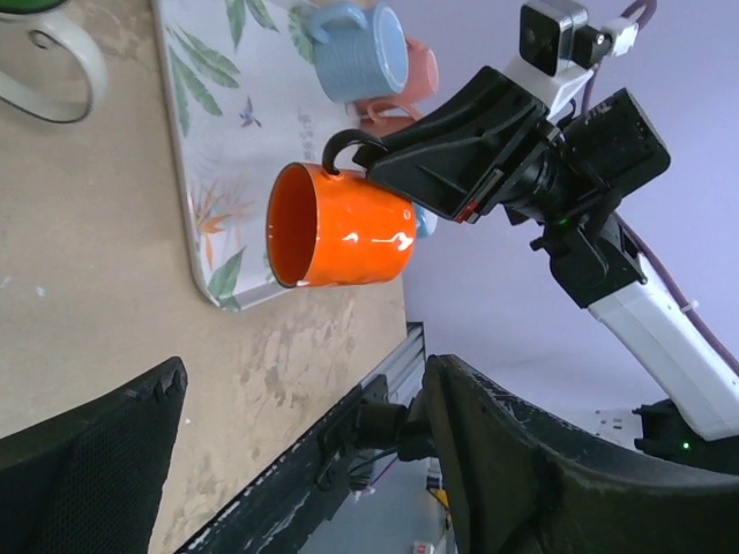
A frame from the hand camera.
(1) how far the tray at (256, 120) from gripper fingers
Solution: 390 millimeters
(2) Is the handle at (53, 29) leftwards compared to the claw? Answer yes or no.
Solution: yes
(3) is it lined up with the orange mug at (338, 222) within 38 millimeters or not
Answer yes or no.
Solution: no
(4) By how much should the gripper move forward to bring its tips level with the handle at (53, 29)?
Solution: 145 millimeters
